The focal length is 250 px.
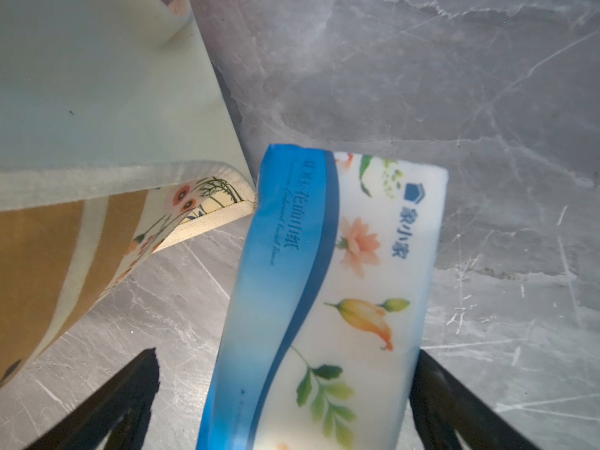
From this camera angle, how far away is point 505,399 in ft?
0.541

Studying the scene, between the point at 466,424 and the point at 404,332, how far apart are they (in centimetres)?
2.4

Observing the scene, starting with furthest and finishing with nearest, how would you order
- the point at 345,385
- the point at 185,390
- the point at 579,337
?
the point at 185,390 → the point at 579,337 → the point at 345,385

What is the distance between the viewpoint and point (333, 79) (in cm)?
18.0

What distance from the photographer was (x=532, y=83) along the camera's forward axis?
16.6cm

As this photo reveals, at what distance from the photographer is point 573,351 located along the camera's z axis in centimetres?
16.2

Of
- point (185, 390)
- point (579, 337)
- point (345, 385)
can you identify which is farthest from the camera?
point (185, 390)

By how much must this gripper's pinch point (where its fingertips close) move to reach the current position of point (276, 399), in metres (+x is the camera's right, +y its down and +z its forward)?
(-0.002, 0.004, -0.013)

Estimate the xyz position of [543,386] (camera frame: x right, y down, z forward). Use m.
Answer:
(0.144, 0.090, 0.163)

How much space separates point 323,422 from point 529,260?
0.161 m

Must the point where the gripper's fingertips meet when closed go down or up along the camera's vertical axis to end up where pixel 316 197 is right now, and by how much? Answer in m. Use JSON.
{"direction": "up", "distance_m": 0.058}

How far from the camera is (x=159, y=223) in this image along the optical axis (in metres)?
0.123

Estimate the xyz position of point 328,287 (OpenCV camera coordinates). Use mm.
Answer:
(9, 20, 86)

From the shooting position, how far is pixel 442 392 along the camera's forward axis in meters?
0.079

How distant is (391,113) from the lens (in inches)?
6.89

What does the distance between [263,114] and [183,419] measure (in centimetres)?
22.3

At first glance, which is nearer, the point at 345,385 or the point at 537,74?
the point at 345,385

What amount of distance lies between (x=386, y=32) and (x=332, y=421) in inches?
8.30

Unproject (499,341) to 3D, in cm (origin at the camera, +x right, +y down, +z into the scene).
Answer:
(12.2, 6.7, 16.6)

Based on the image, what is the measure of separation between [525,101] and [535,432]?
188 millimetres

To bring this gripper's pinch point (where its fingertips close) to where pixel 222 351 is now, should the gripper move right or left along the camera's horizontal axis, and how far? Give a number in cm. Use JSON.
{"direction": "left", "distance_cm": 2.1}

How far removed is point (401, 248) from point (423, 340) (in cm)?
11.3

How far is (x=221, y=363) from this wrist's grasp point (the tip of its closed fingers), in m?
0.024

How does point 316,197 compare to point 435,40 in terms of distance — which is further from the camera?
point 435,40

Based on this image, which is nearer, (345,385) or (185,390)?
(345,385)

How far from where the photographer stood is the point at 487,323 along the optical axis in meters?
0.167

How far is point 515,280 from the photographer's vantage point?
165 millimetres
